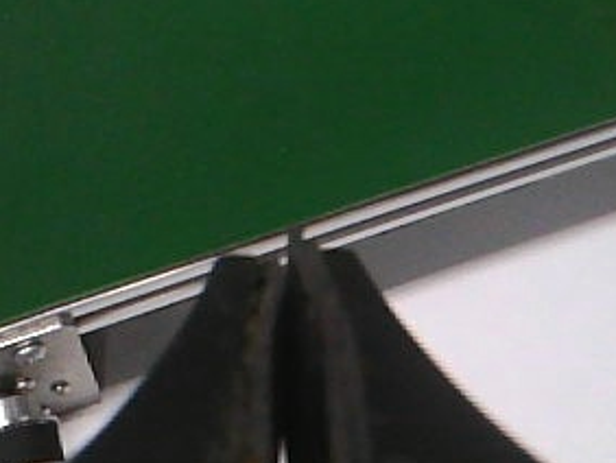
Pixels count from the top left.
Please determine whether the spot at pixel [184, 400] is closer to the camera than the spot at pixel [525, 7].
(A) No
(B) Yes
B
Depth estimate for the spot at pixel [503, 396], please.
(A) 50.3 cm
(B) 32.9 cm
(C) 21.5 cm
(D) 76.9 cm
B
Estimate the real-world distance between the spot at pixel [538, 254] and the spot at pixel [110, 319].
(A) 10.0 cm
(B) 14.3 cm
B
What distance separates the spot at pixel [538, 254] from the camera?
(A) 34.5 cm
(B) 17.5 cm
A
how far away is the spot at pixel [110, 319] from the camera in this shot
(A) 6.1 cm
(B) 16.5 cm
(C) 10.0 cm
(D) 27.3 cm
D
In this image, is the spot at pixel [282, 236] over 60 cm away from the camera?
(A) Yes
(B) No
B
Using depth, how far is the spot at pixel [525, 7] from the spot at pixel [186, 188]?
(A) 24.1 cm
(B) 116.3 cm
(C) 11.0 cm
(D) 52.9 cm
C
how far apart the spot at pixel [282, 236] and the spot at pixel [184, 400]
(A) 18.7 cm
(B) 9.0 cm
A
